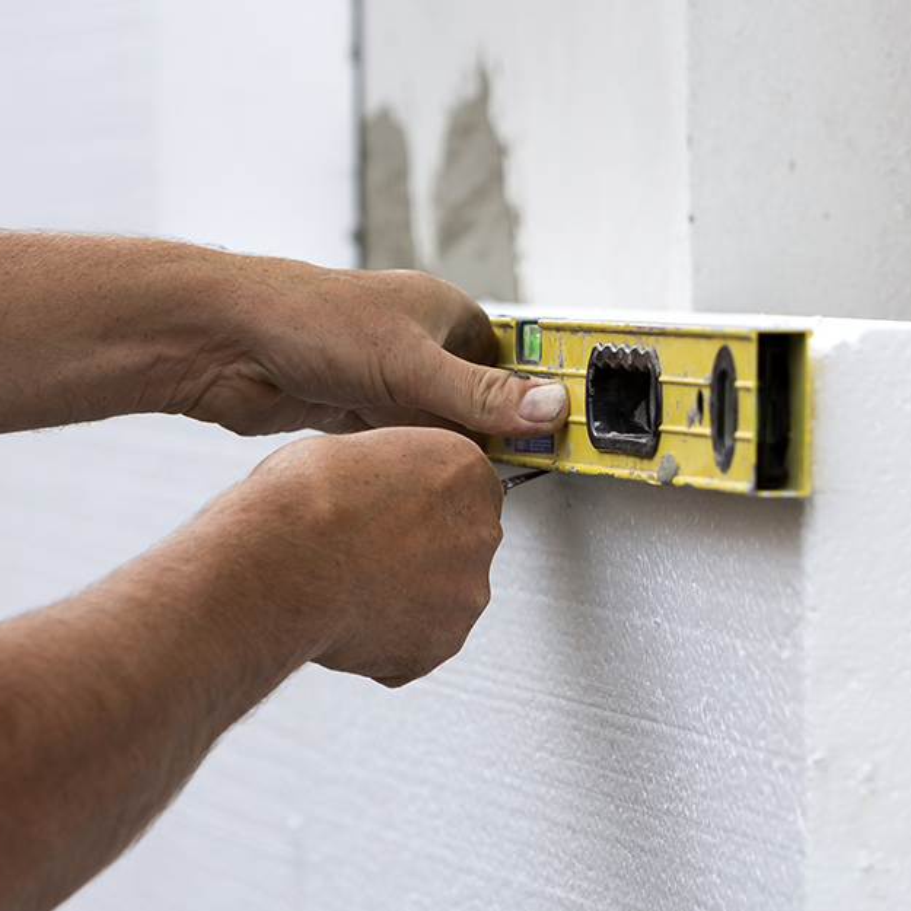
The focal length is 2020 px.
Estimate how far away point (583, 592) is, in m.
0.907
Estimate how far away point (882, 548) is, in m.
0.783
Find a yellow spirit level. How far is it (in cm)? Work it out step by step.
Position in the image: (668, 404)
Opposite edges: (499, 362), (809, 421)
Span in the image = √((809 − 499)² + (421 − 362)²) = 316 px
Real span ≈ 12.6 cm
Depth = focal length × real span / span in the image = 2020 × 12.6 / 316 = 80.5 cm
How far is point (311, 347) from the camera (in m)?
0.924
